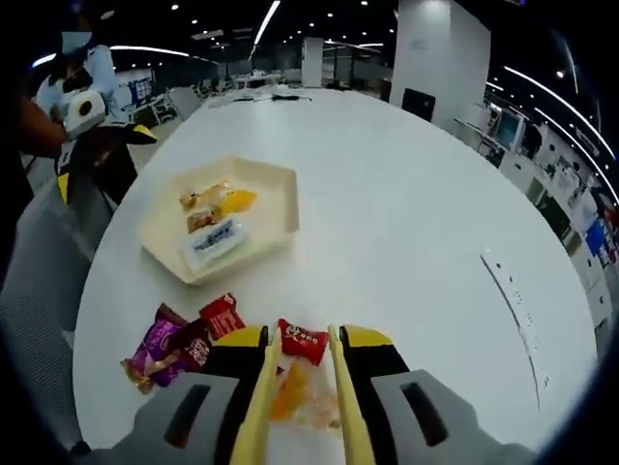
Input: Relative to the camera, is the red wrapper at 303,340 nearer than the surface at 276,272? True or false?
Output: True.
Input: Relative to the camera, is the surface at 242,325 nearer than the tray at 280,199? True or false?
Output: True.
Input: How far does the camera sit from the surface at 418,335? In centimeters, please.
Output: 15.4
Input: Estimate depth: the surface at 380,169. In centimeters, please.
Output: 36.1
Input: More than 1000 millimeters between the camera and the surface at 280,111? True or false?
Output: False.
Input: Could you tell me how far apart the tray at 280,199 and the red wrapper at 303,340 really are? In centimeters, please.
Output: 18.2
